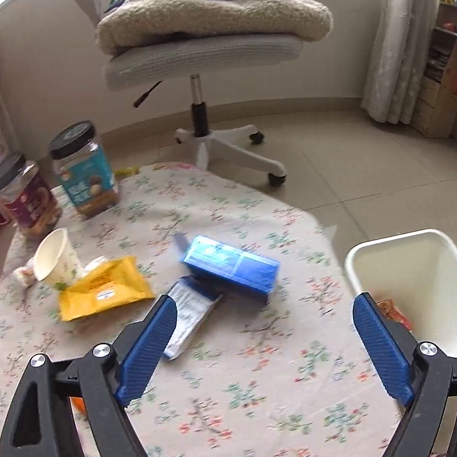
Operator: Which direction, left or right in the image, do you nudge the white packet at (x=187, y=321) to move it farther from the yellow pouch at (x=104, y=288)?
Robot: right
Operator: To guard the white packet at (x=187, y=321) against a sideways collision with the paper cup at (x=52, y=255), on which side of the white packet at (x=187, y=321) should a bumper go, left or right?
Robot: left
